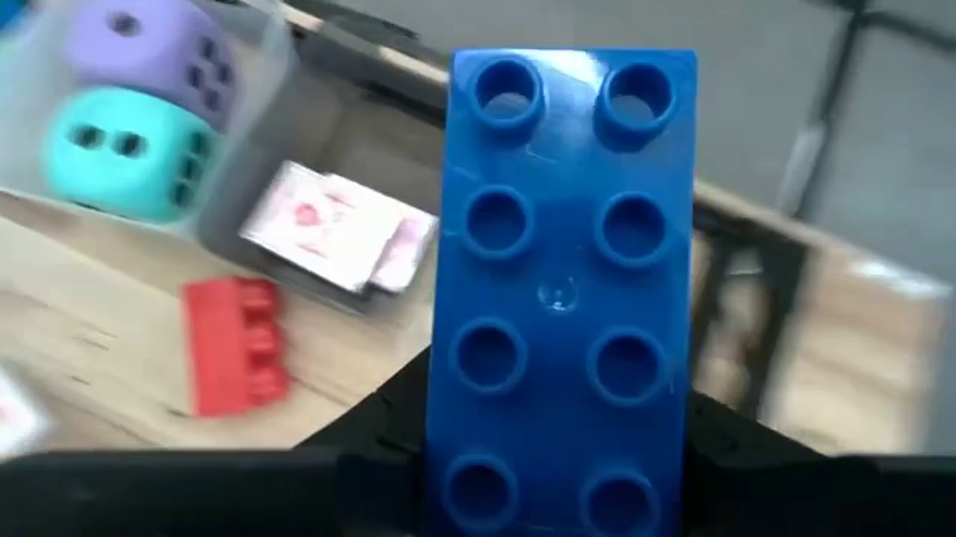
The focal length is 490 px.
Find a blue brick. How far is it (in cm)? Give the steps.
Pixel: (559, 385)
Opposite edges: (436, 290), (687, 297)
Apparent size = √((687 - 436)² + (297 - 290)²) = 251 px
Physical size ≈ 3.2 cm
Distance from the camera = focal length × physical size / apparent size = 490 × 3.2 / 251 = 6.2 cm
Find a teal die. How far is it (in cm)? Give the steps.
Pixel: (127, 149)
Opposite edges: (106, 211), (148, 96)
Apparent size = √((148 - 106)² + (211 - 96)²) = 122 px
Physical size ≈ 8.1 cm
Distance from the camera = focal length × physical size / apparent size = 490 × 8.1 / 122 = 32.5 cm
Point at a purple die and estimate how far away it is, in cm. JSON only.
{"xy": [147, 46], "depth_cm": 32.4}
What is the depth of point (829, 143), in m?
1.47
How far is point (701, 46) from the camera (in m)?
1.53
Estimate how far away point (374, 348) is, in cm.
37.3
